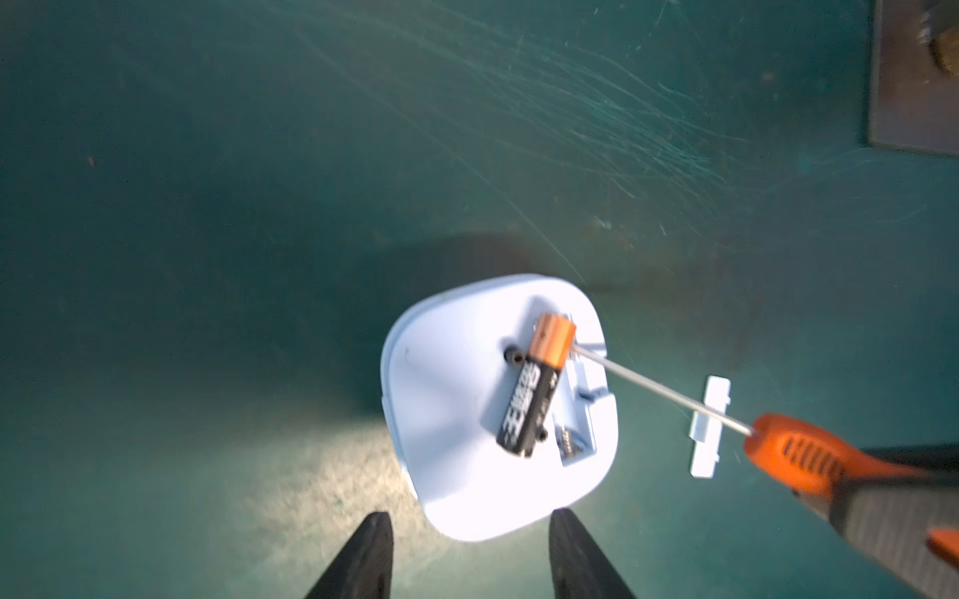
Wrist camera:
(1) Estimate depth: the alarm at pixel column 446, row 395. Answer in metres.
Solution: Maybe 0.121 m.
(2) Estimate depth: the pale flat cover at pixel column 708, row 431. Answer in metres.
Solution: Maybe 0.203 m.
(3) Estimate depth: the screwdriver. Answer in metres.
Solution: Maybe 0.098 m.
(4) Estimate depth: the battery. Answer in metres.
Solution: Maybe 0.119 m.
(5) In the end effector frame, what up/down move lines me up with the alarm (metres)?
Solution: A correction of 0.011 m up.
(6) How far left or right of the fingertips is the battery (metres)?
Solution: Should be 0.022 m to the right.
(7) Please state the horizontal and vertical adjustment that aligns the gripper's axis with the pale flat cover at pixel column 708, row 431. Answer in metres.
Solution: You'd move 0.142 m to the right and 0.058 m down.
